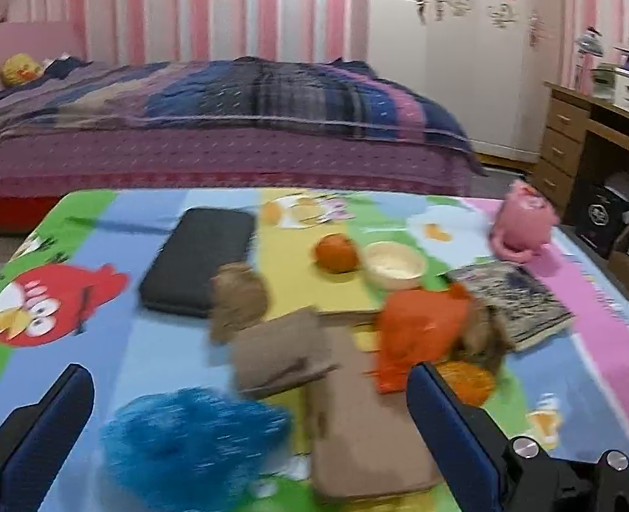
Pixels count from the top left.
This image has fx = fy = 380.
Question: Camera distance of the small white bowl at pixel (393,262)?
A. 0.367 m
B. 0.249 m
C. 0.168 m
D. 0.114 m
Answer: A

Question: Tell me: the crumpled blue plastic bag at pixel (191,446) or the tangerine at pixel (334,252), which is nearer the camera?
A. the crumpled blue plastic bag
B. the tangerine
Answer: A

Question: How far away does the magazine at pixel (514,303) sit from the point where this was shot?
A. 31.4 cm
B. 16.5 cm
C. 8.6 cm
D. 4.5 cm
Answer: A

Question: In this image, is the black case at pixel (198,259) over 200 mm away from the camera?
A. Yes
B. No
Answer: A

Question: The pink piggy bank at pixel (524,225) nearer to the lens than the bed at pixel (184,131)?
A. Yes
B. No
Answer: A

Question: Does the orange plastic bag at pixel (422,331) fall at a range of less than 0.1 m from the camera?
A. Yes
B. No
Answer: B

